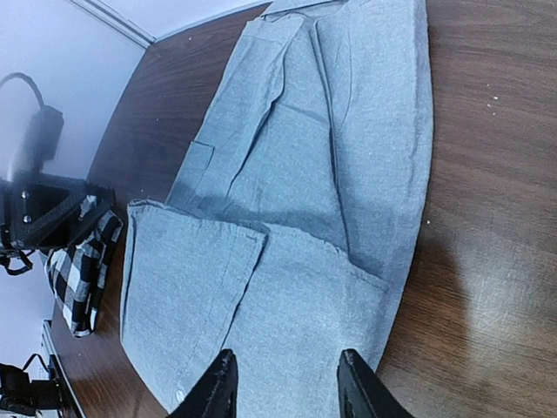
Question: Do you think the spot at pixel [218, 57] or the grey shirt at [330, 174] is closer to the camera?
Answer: grey shirt at [330, 174]

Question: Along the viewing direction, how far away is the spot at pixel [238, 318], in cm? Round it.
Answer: 19

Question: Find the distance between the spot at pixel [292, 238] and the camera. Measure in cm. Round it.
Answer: 19

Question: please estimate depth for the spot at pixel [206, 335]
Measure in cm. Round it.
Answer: 20

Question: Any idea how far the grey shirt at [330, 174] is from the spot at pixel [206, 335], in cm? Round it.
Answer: 15

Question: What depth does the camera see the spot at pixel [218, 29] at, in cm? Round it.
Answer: 38

